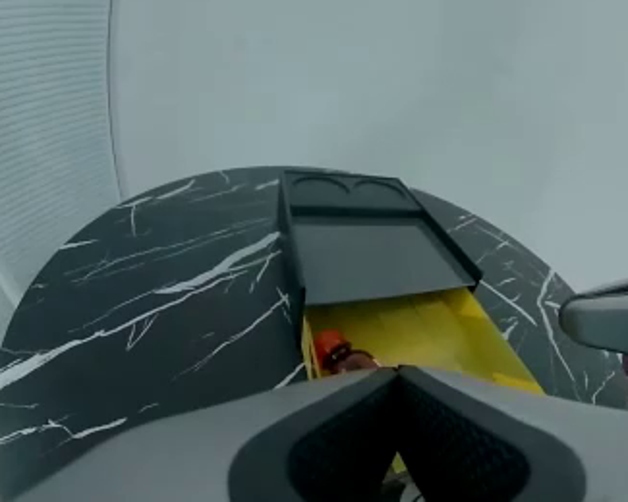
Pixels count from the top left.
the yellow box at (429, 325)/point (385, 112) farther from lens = Point (385, 112)
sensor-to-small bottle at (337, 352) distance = 24.8 centimetres
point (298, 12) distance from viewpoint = 70.1 centimetres
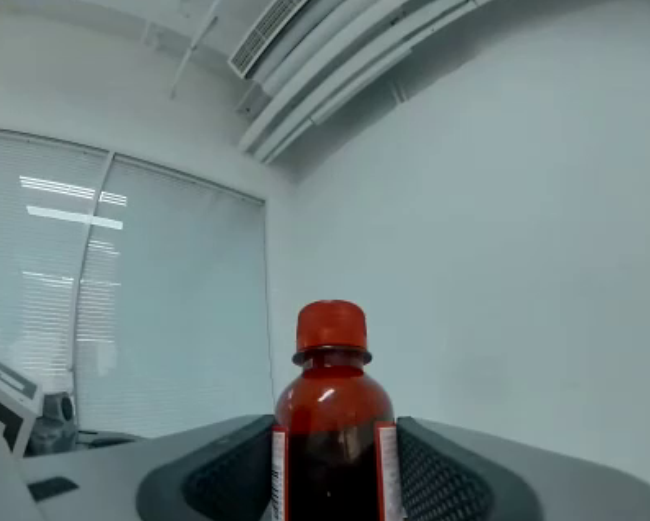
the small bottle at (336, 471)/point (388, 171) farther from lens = Point (388, 171)
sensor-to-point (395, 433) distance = 8.3 centimetres
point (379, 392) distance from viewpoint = 9.3 centimetres
